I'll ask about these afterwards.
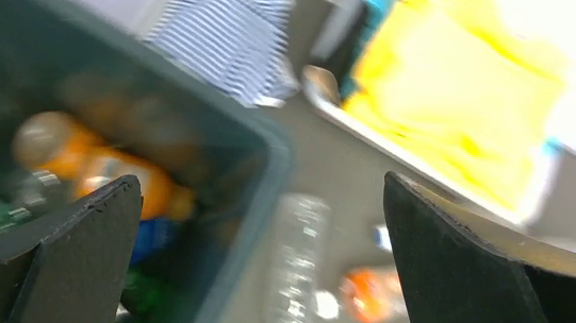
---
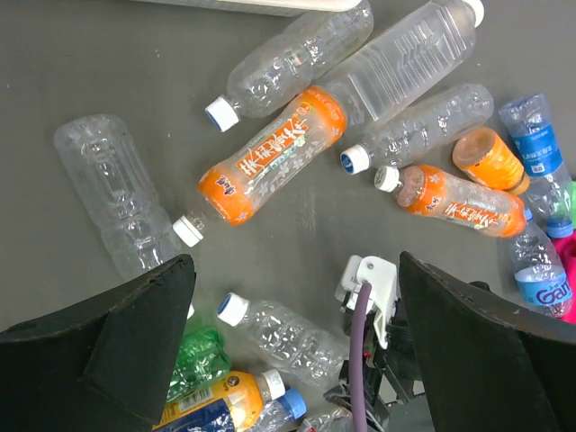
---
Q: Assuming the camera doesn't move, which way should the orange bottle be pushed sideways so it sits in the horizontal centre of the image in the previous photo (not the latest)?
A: right
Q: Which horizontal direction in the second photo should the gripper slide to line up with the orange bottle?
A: right
